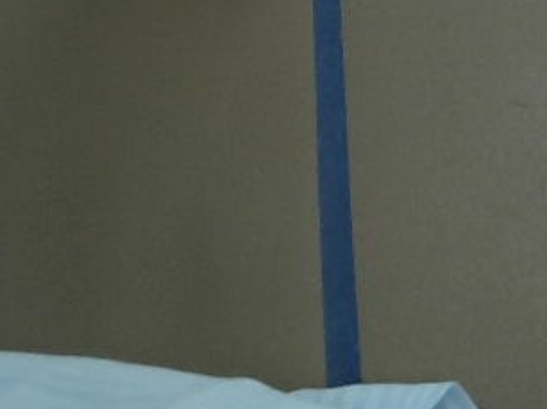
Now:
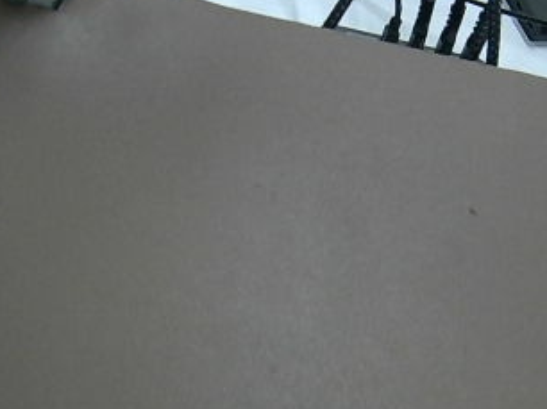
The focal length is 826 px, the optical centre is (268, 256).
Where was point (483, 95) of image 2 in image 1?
out of view
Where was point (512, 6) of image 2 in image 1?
out of view
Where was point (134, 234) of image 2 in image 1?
out of view
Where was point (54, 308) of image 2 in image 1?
out of view
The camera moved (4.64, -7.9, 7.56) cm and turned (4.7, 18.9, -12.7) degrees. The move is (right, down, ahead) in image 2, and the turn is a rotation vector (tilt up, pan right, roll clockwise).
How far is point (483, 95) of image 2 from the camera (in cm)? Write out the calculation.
Match in image 1: out of view, so can't triangulate
Depth by eye ~ 33.5 cm
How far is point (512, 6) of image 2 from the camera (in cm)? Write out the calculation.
Match in image 1: out of view, so can't triangulate
Depth by eye ~ 54.6 cm
